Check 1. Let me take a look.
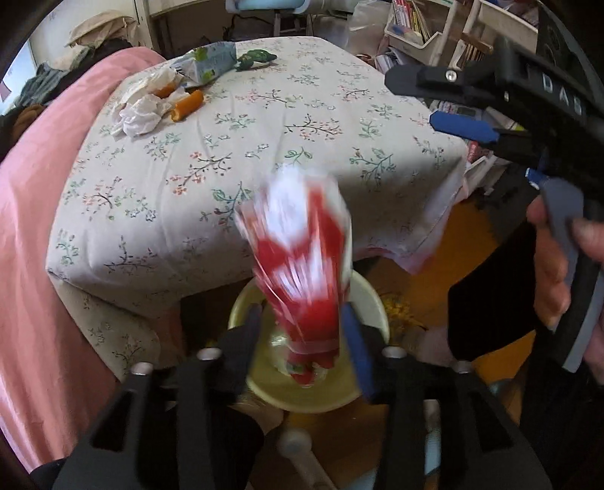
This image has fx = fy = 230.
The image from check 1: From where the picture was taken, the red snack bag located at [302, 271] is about 11.7 centimeters away.
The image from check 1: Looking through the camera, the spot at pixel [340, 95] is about 23.9 centimeters away.
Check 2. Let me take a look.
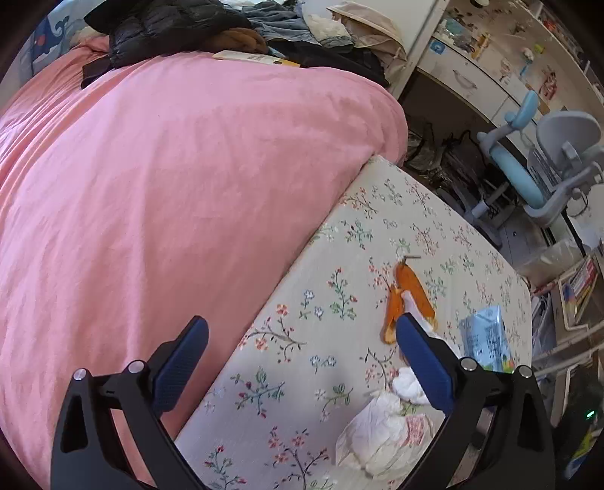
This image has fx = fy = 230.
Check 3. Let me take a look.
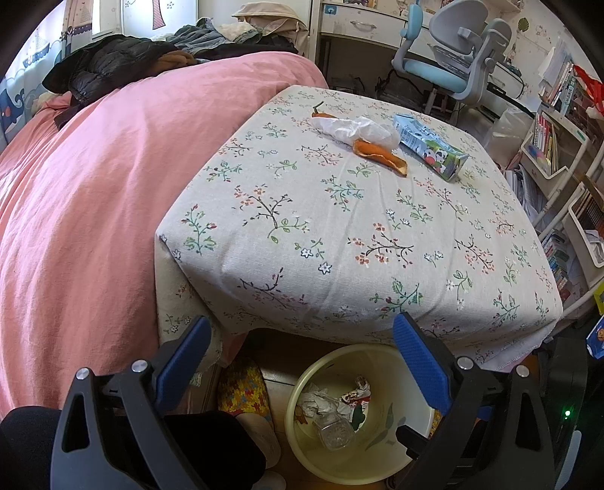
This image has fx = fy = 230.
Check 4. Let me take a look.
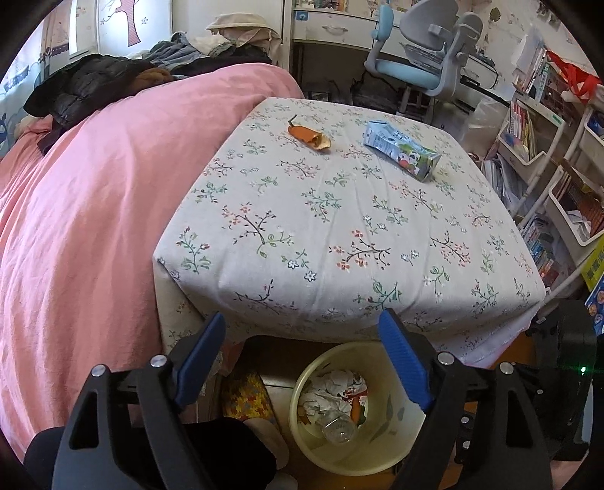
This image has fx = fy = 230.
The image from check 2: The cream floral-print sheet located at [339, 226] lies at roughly 26.3 centimeters from the camera.
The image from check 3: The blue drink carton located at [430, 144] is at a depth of 26.0 centimeters.
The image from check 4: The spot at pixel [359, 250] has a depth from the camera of 21.0 centimeters.
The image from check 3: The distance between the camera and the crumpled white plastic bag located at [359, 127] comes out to 25.0 centimeters.
